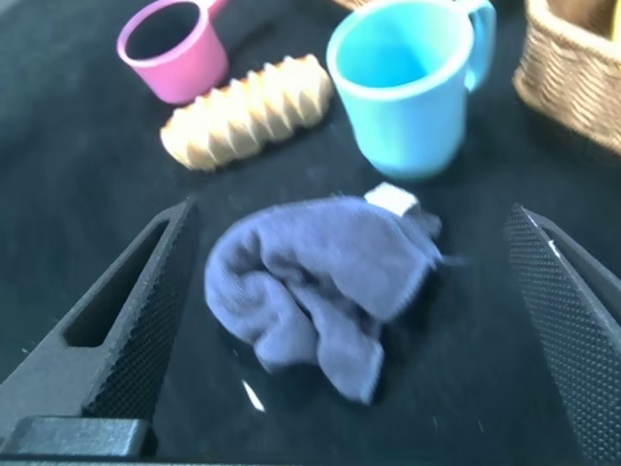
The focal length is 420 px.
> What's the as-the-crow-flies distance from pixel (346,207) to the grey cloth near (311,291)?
5.3 cm
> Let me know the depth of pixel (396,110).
22.9 cm
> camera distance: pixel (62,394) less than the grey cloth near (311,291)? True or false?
true
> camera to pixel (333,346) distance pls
23.3 cm
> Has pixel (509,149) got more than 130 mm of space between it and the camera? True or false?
true
